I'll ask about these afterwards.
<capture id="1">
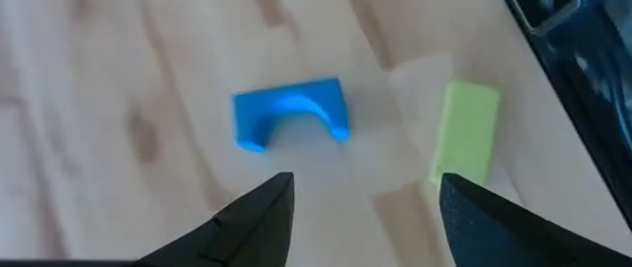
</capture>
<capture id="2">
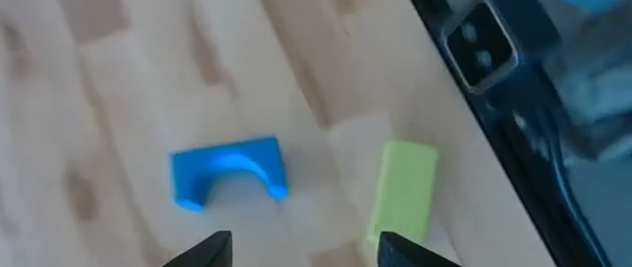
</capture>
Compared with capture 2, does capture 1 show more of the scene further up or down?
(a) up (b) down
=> b
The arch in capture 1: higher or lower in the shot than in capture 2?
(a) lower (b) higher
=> b
